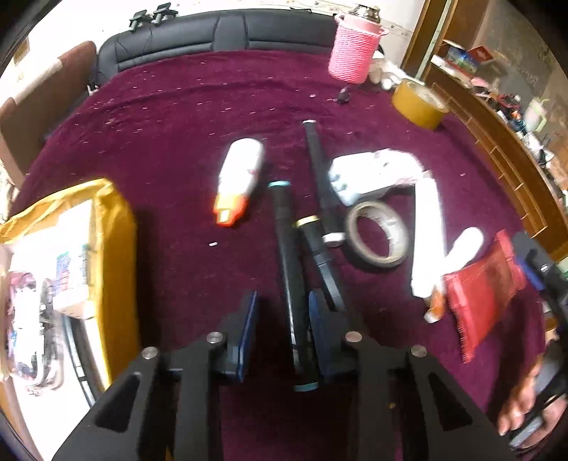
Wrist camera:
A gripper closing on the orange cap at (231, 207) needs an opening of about 2.1 cm.
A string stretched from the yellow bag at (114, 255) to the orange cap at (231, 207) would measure 7.8 cm.
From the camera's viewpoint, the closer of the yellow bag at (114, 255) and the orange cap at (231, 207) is the yellow bag.
